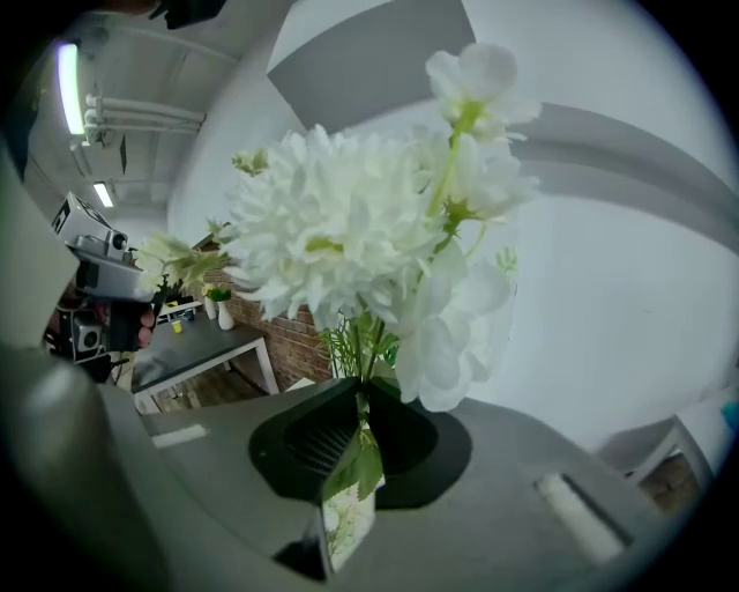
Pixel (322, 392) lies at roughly 3 in from the camera.
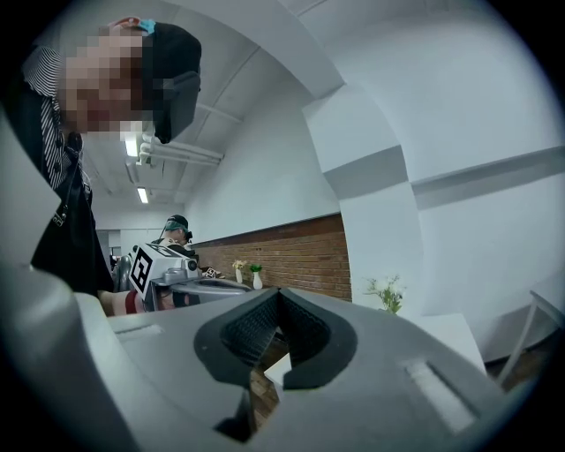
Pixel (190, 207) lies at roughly 141 in from the camera.
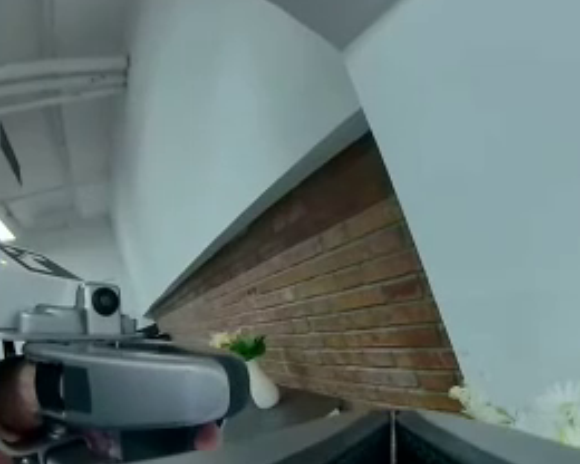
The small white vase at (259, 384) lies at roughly 49 in from the camera.
